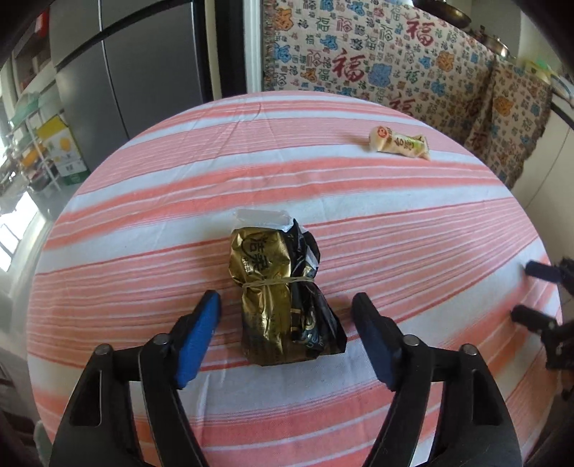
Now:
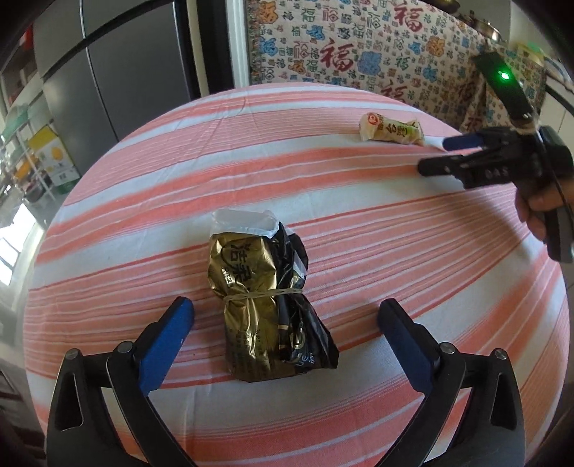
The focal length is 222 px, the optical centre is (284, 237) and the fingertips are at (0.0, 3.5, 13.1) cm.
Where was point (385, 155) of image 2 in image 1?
[392, 167]
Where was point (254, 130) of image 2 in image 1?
[269, 136]
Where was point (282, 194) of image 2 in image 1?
[297, 197]
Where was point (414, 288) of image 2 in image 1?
[415, 289]
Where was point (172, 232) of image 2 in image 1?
[191, 226]
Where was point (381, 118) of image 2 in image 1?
[390, 131]
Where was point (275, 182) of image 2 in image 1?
[290, 186]
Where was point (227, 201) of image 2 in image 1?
[245, 200]
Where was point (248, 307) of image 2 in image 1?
[265, 293]
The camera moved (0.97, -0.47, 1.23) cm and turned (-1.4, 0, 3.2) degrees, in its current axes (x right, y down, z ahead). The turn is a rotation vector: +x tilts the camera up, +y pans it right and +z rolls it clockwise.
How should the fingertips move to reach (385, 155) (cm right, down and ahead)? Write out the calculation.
Match in image 1: (392, 167)
Lens distortion: too large to triangulate
Estimated depth ~ 19.5 cm
Right of the camera ~ 10.0 cm
Down from the camera ~ -8.2 cm
Offset = (right, down, depth) - fingertips = (10.0, -8.2, 19.5) - (0.0, 3.5, 13.1) = (10.0, -11.7, 6.4) cm
Would closing now pinch that exact spot? no
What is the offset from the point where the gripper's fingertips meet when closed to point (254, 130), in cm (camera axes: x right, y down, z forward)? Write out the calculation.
Match in image 1: (269, 136)
Lens distortion: too large to triangulate
Estimated depth ~ 21.9 cm
Right of the camera ~ -3.3 cm
Down from the camera ~ -11.5 cm
Offset = (right, down, depth) - fingertips = (-3.3, -11.5, 21.9) - (0.0, 3.5, 13.1) = (-3.3, -15.0, 8.8) cm
Would closing now pinch that exact spot? no
